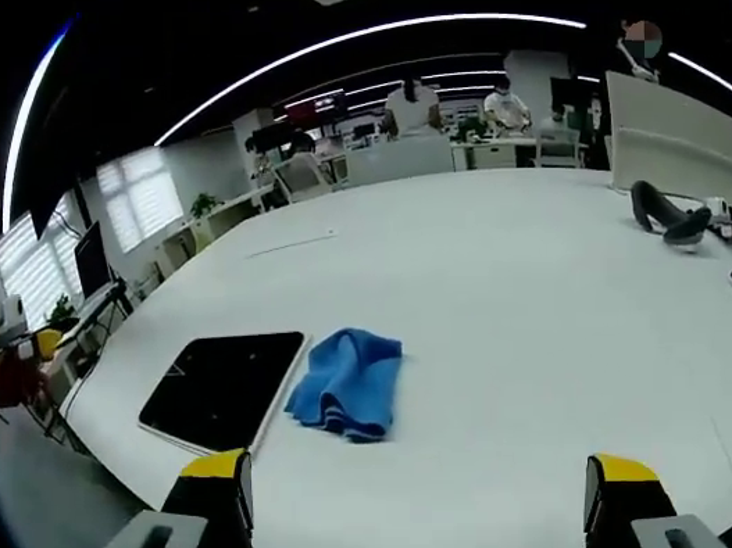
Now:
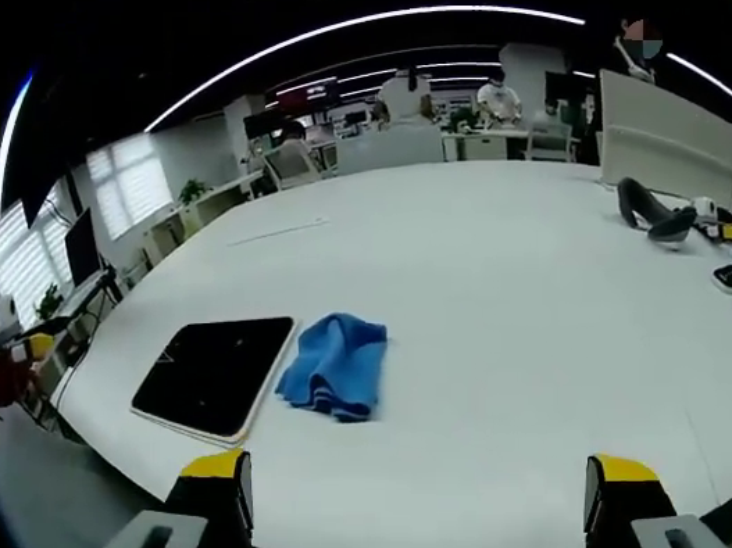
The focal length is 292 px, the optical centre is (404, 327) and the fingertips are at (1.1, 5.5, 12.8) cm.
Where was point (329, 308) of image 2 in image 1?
[341, 323]
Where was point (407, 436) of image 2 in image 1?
[419, 454]
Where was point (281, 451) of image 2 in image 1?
[290, 470]
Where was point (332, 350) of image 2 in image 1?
[344, 367]
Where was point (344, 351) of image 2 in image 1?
[356, 368]
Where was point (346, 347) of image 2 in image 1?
[359, 364]
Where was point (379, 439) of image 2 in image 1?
[391, 458]
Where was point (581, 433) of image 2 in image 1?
[595, 442]
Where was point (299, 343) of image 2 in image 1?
[309, 359]
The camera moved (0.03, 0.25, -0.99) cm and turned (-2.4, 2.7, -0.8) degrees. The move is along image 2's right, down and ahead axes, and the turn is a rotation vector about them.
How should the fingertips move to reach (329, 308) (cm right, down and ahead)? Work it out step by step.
Match in image 1: (341, 323)
Lens distortion: small
With the camera's turn undone = (341, 323) rotated by (2.4, -2.7, 0.8) degrees = (326, 310)
Disparity in x = 326 - 329 = -3 px, too small to triangulate
Depth ~ 33.0 cm
Right of the camera = (x - centre x) * depth / focal length = (329 - 404) * 33.0 / 292 = -8.5 cm
Down from the camera = (y - centre y) * depth / focal length = (308 - 327) * 33.0 / 292 = -2.1 cm
Offset = (right, down, depth) - fingertips = (-8.5, -2.1, 33.0) - (1.1, 5.5, 12.8) = (-9.6, -7.6, 20.2) cm
Between the fingers? no
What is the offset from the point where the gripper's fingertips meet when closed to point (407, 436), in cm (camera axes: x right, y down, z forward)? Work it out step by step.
Match in image 1: (419, 454)
Lens distortion: small
With the camera's turn undone = (419, 454) rotated by (2.4, -2.7, 0.8) degrees = (403, 440)
Disparity in x = 403 - 407 = -4 px, too small to triangulate
Depth ~ 19.7 cm
Right of the camera ~ 0.3 cm
Down from the camera ~ 7.7 cm
Offset = (right, down, depth) - fingertips = (0.3, 7.7, 19.7) - (1.1, 5.5, 12.8) = (-0.8, 2.2, 6.9) cm
Between the fingers? no
